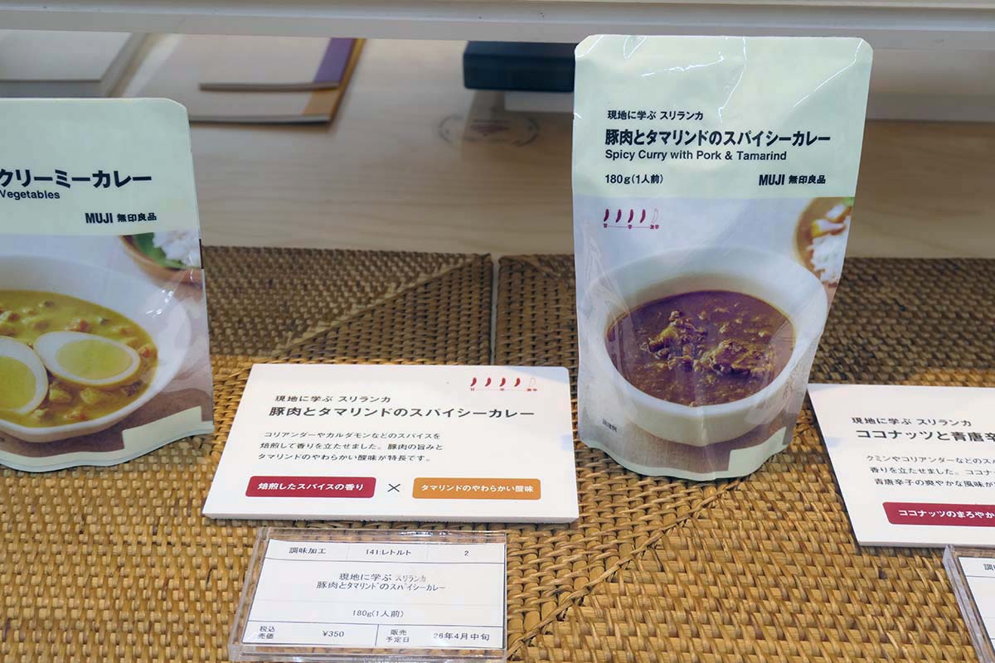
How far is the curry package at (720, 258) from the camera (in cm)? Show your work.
Opposite edges: (723, 35), (712, 481)
Real size ≈ 18.1 cm
Size in the image = sqrt((723 - 712)^2 + (481 - 35)^2) = 446 px
Focal length ≈ 1080 px
Distance from the camera = focal length * real size / size in the image = 1080 * 18.1 / 446 = 43.8 cm
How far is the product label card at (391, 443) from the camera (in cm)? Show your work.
Opposite edges: (224, 446), (575, 451)
Real size ≈ 15.8 cm
Size in the image = sqrt((575 - 224)^2 + (451 - 446)^2) = 351 px
Distance from the camera = focal length * real size / size in the image = 1080 * 15.8 / 351 = 48.6 cm
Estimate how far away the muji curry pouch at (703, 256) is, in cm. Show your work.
Opposite edges: (722, 37), (722, 479)
Real size ≈ 17.9 cm
Size in the image = 479 - 37 = 442 px
Distance from the camera = focal length * real size / size in the image = 1080 * 17.9 / 442 = 43.7 cm
